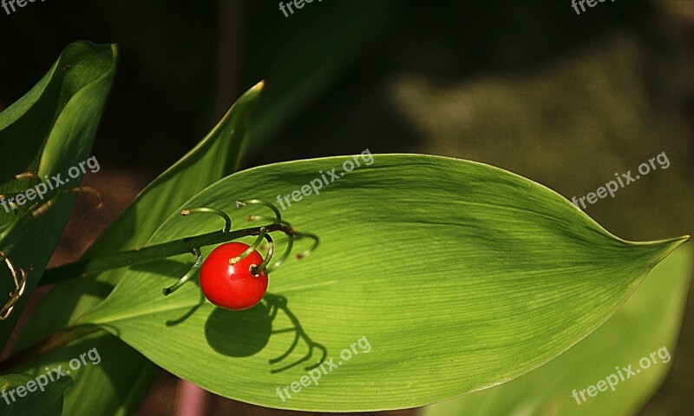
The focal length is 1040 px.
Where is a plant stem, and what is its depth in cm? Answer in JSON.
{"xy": [150, 254], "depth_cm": 13.6}
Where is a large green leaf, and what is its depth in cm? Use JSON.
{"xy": [389, 285], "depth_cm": 14.8}
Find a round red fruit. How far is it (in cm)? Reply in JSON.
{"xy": [232, 277], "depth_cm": 13.4}
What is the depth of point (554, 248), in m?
0.141
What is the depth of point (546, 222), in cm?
14.0
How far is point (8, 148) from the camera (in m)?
0.142
